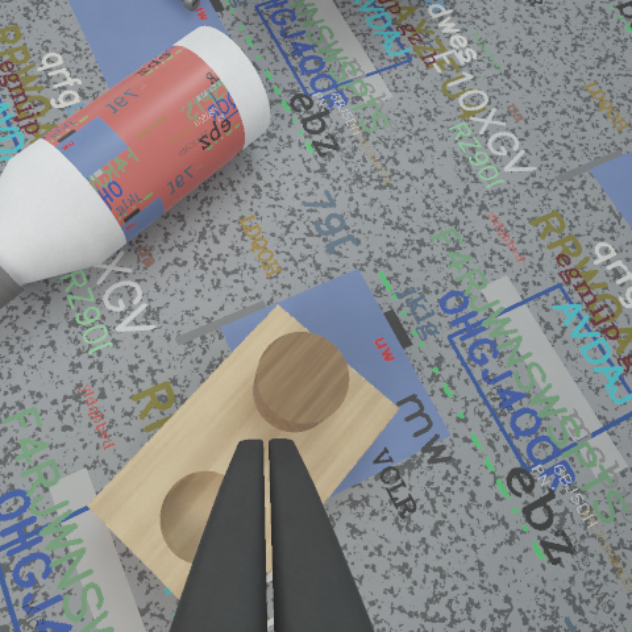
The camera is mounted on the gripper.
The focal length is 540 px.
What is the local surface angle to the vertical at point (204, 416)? approximately 90°
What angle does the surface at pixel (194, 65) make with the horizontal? approximately 1°
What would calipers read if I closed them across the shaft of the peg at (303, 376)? approximately 2.8 centimeters
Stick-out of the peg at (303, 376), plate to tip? approximately 2.5 centimeters
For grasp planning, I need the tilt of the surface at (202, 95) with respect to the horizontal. approximately 26°
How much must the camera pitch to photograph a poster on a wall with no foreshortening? approximately 70°
